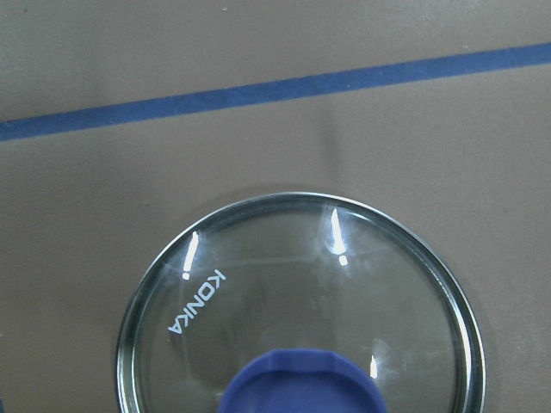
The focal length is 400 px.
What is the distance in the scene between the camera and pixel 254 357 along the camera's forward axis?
19.4 cm

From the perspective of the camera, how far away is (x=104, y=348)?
0.657ft

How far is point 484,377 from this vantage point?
19.1cm

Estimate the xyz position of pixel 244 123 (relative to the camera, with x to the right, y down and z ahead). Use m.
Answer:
(-0.016, -0.042, 0.196)

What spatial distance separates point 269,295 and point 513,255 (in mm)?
120

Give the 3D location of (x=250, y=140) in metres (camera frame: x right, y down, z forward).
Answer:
(-0.012, -0.033, 0.196)

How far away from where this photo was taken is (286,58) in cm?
19.5

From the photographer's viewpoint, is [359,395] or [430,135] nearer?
[359,395]

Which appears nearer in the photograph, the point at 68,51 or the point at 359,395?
the point at 359,395

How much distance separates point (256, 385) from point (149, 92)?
0.472ft

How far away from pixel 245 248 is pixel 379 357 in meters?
0.084

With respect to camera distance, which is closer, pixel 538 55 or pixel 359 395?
pixel 359 395

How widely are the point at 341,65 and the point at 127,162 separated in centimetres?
11.5

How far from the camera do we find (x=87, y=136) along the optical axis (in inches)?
7.85

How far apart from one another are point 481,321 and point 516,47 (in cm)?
13.3

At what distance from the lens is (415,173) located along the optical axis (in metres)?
0.194

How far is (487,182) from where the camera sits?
0.632 ft

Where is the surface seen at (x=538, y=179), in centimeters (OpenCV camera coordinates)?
(12.6, -1.4, 19.2)

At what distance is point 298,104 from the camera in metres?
0.195

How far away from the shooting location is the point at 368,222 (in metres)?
0.193

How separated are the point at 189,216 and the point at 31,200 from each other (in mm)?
81
